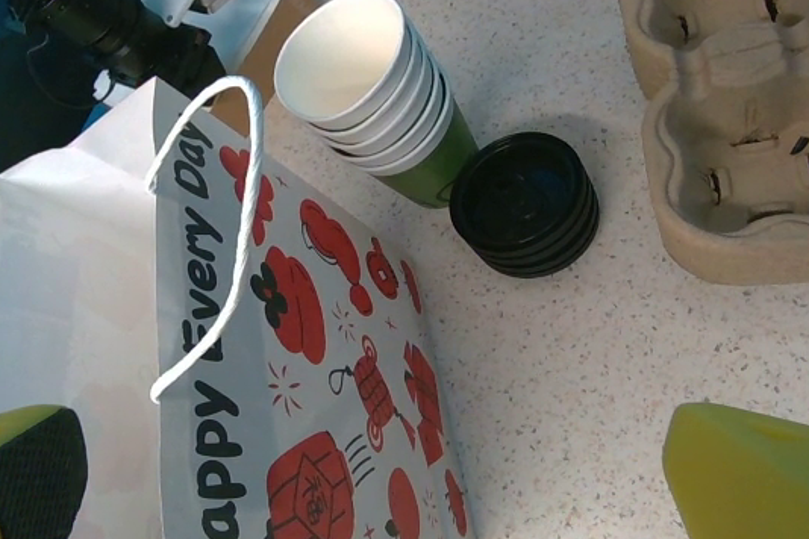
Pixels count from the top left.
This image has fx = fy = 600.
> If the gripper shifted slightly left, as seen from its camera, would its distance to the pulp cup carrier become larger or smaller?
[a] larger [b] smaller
[a] larger
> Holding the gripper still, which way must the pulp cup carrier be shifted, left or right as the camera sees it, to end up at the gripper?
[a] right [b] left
[b] left
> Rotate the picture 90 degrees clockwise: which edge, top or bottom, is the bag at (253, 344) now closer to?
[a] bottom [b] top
[b] top
